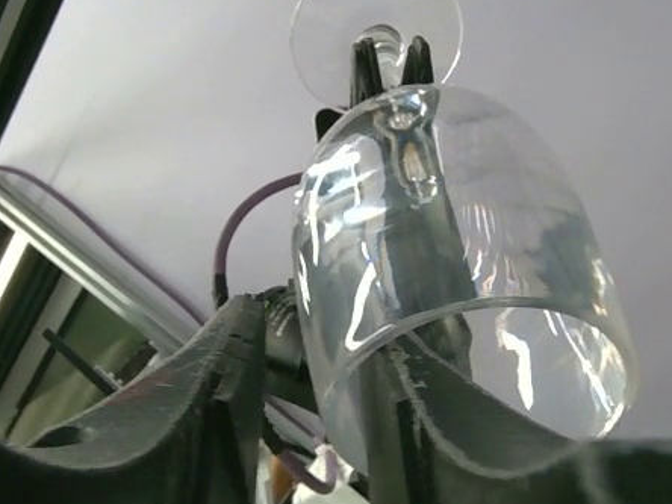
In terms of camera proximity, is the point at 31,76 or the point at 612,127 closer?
the point at 612,127

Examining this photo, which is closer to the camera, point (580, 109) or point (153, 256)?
point (580, 109)

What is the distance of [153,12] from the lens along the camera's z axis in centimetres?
72.6

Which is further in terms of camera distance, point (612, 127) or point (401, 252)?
point (612, 127)

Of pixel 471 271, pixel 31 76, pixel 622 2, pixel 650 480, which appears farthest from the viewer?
pixel 31 76

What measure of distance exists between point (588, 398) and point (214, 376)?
7.3 cm

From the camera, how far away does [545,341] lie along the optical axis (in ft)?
0.416

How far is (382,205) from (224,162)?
2.111ft

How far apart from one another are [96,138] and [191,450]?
2.620 ft

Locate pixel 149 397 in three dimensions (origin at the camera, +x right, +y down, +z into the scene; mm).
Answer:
(-25, 19, 88)

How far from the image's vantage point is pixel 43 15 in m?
2.407

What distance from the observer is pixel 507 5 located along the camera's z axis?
0.619 metres

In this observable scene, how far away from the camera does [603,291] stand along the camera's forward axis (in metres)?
0.121

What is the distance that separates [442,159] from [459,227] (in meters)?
0.020

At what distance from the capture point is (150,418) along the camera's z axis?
3.13 inches

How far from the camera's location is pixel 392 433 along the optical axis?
7.6cm

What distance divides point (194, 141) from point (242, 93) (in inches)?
3.37

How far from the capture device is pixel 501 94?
64.6 cm

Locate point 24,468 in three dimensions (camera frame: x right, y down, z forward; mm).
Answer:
(-17, 12, 36)

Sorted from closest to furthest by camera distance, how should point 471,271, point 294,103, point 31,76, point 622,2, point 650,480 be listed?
point 650,480, point 471,271, point 622,2, point 294,103, point 31,76

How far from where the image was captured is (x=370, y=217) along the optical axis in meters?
0.134

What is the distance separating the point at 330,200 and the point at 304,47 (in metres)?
0.136

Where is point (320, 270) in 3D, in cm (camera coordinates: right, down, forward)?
(-0.3, 0.4, 14.0)
